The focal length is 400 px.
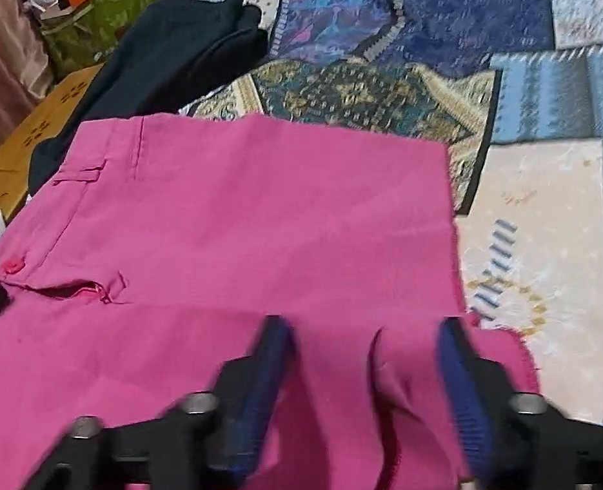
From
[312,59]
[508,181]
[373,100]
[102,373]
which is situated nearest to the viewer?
[102,373]

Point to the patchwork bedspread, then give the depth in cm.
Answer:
(565, 94), 28.5 cm

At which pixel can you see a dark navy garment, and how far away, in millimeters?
(165,61), 454 millimeters

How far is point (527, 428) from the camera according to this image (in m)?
0.07

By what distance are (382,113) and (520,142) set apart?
12.8 centimetres

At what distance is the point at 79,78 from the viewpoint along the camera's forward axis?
2.844 feet

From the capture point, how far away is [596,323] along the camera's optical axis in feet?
0.51

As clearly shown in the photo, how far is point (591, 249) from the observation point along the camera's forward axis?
0.19 metres

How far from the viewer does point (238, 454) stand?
0.07 meters

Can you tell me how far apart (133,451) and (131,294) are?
14.8cm

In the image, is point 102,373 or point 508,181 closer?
point 102,373

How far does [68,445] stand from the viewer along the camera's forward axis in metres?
0.07

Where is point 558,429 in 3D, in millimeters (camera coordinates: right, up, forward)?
(52, -40, 65)

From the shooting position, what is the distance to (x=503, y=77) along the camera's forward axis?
0.34 meters

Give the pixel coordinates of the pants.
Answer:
(242, 224)

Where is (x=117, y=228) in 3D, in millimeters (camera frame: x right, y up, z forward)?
(-127, 10, 253)

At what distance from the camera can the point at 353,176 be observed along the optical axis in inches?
10.52

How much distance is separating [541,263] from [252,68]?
1.332 ft

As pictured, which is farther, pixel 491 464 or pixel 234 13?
pixel 234 13

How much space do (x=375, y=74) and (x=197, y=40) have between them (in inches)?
9.37
